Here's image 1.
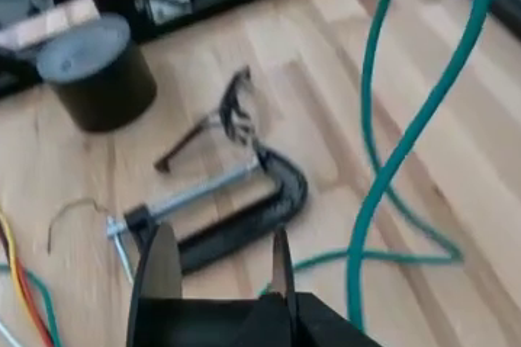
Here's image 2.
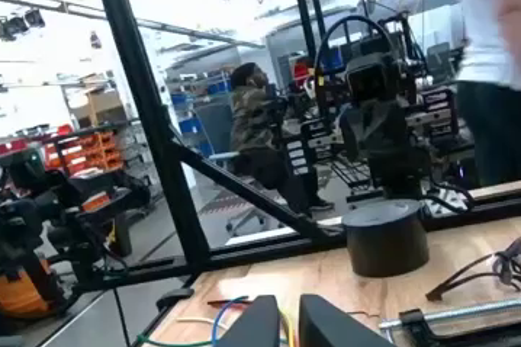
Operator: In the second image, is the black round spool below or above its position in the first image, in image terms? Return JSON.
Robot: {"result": "below"}
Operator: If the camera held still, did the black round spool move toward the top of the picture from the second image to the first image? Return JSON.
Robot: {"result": "yes"}
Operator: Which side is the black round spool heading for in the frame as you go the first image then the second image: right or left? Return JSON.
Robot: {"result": "right"}
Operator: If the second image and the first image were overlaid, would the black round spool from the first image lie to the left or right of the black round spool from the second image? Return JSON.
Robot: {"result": "left"}
